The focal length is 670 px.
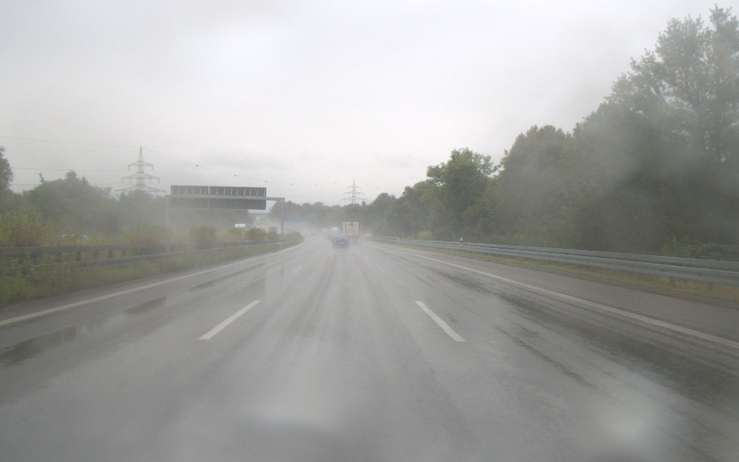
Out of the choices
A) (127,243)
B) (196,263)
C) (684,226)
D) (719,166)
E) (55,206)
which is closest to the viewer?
(127,243)

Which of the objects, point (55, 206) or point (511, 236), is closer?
point (511, 236)

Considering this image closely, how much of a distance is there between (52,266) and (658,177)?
29.9 m

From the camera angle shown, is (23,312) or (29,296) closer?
(23,312)

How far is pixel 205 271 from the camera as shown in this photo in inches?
1119

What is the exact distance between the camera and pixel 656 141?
125 feet

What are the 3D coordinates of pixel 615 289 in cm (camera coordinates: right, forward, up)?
(696, 1910, -159)

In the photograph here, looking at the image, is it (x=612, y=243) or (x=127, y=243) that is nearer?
(x=127, y=243)

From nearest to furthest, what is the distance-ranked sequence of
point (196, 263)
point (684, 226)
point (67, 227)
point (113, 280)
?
point (67, 227)
point (113, 280)
point (196, 263)
point (684, 226)

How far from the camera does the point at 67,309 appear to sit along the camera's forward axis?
1398 cm

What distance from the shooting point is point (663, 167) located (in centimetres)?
3486

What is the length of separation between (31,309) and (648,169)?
101ft

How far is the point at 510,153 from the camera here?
78415 mm

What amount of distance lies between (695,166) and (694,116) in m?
2.58

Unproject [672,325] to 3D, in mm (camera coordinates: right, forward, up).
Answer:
(5279, 11795, -1573)

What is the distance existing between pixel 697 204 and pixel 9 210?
3394 cm

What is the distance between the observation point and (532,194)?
250 ft

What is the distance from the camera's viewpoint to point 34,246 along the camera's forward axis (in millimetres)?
16474

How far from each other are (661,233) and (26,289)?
32672 mm

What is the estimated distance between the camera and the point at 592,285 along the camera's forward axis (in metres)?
20.8

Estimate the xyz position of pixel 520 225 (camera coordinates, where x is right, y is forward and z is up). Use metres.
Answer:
(14.61, 65.51, 0.46)

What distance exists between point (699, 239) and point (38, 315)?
3262 centimetres

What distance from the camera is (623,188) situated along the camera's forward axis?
1471 inches
